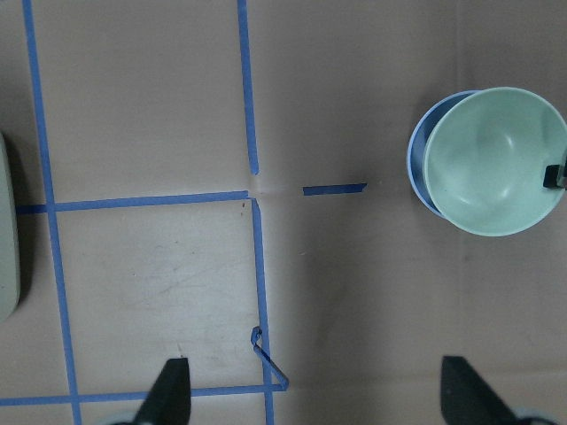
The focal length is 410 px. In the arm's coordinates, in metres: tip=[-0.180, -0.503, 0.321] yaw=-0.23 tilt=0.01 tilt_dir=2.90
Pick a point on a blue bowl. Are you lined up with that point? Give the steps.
Blue bowl: pixel (416, 150)
Going straight down, the gripper lands at: (298, 233)
Gap right in the image ≈ 0.124 m
Gap up in the image ≈ 0.094 m
Image right, in the arm's axes = (cos(yaw), sin(yaw)) = (cos(-0.23), sin(-0.23)) = (0.974, -0.228)
Image up, in the arm's axes = (-sin(yaw), cos(yaw)) = (0.228, 0.974)
Move = gap right × image right + gap up × image up = 0.124 × (0.974, -0.228) + 0.094 × (0.228, 0.974) = (0.142, 0.063) m
Target = tip + move = (-0.180, -0.503) + (0.142, 0.063) = (-0.038, -0.440) m
Length of the move = √(0.142² + 0.063²) = 0.155 m
Lined up (within 0.02 m)? 0.155 ≥ 0.02, so no
